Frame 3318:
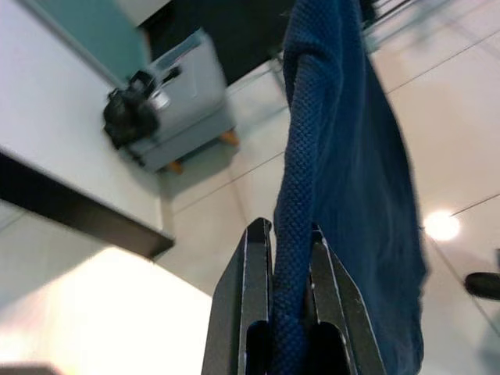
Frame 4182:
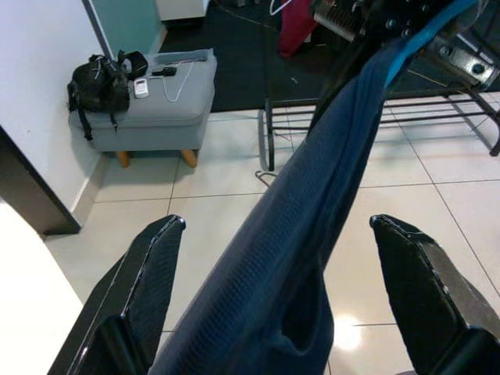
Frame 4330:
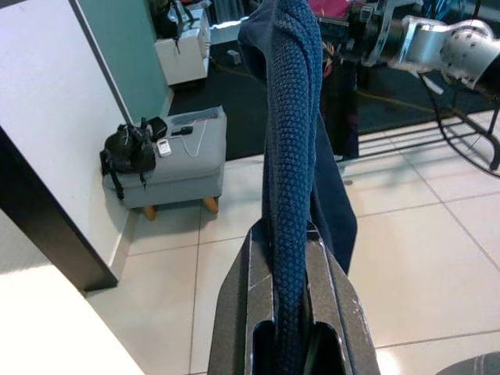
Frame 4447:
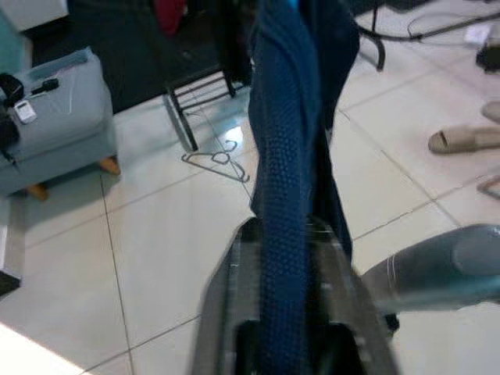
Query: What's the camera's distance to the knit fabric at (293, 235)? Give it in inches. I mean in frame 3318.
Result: 3.0
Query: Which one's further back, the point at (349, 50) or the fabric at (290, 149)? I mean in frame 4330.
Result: point at (349, 50)
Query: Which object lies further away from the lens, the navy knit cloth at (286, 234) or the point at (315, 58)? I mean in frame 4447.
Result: point at (315, 58)
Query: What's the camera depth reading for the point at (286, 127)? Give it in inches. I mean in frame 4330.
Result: 3.1
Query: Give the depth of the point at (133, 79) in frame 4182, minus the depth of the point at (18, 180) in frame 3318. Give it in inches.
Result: 13.0
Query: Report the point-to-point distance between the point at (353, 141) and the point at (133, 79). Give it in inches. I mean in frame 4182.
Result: 49.6
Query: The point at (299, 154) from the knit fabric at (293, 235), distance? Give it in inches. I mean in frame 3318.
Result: 0.8
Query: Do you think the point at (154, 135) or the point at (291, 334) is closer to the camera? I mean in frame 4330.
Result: point at (291, 334)
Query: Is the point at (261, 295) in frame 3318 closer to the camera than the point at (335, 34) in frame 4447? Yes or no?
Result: Yes.
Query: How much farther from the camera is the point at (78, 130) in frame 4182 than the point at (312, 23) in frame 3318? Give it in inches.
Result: 42.3
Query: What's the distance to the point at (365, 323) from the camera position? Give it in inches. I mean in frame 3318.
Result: 2.6
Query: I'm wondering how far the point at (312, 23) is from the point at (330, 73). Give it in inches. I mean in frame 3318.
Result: 0.6
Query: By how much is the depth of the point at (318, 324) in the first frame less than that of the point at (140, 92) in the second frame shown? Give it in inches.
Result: 42.6
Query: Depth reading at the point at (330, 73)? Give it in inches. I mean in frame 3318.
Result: 3.4
